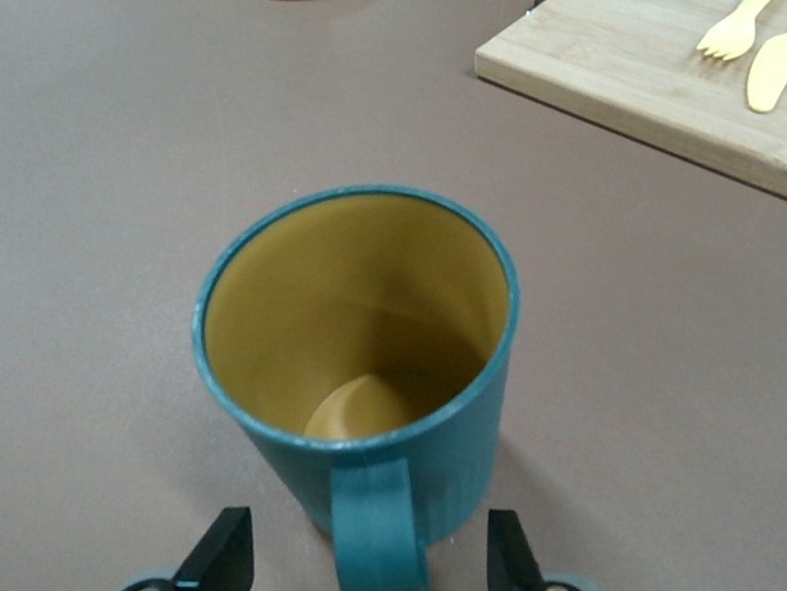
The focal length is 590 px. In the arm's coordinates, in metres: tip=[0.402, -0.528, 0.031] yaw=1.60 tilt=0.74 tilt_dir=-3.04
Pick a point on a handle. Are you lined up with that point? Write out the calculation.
Handle: at (369, 558)
Going straight down, the gripper lands at: (368, 557)
Offset right in the image: about 0.006 m
Offset up in the image: about -0.012 m
Image right, in the arm's axes = (cos(yaw), sin(yaw)) = (cos(1.60), sin(1.60)) = (-0.029, 1.000)
Image up, in the arm's axes = (-sin(yaw), cos(yaw)) = (-1.000, -0.029)
Move = offset right * image right + offset up * image up = 0.006 * (-0.029, 1.000) + (-0.012) * (-1.000, -0.029) = (0.012, 0.006) m
Goal = tip + move = (0.402, -0.528) + (0.012, 0.006) = (0.414, -0.522) m
Length of the move = sqrt(0.012^2 + 0.006^2) = 0.013 m
Lined up (within 0.02 m)? 0.013 < 0.02, so yes
